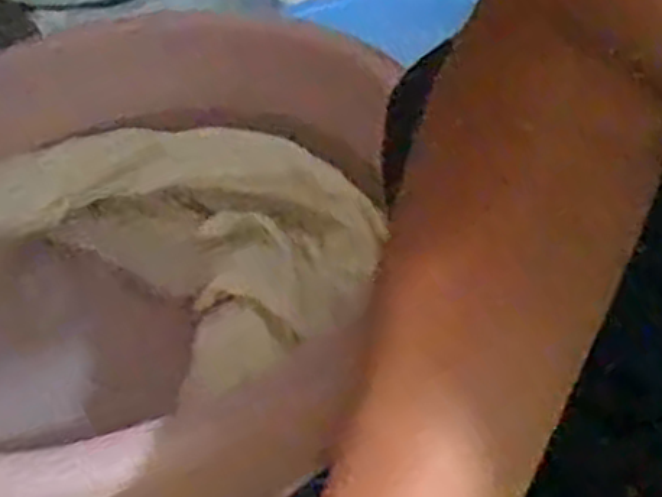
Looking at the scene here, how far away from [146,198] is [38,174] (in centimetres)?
7.1

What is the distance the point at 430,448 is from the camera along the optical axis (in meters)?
0.275

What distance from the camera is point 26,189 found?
2.249 ft

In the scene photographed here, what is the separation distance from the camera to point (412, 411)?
10.90 inches

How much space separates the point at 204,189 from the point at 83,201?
8.3 cm

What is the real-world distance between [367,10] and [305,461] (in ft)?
1.975

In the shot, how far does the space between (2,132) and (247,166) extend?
0.544 ft

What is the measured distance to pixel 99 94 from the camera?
2.317 ft

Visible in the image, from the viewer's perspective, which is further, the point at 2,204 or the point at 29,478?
the point at 2,204

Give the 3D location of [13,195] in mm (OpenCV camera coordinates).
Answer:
(-193, -34, 685)

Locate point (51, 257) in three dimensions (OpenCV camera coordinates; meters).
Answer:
(-0.169, 0.004, 0.683)

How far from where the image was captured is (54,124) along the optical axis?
27.76 inches

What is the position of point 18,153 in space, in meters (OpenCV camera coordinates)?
(-0.195, -0.061, 0.700)

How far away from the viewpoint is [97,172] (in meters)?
0.682

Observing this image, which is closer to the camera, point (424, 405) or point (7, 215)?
point (424, 405)

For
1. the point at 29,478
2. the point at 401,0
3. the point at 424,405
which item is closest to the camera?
the point at 424,405

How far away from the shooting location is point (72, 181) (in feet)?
2.262

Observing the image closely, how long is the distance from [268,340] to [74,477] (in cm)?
13.9

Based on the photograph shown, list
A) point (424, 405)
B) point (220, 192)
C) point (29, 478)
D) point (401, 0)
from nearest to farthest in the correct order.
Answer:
point (424, 405) < point (29, 478) < point (220, 192) < point (401, 0)

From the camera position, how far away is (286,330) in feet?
1.863

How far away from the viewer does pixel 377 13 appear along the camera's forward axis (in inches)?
41.62

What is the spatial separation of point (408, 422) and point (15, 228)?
461mm
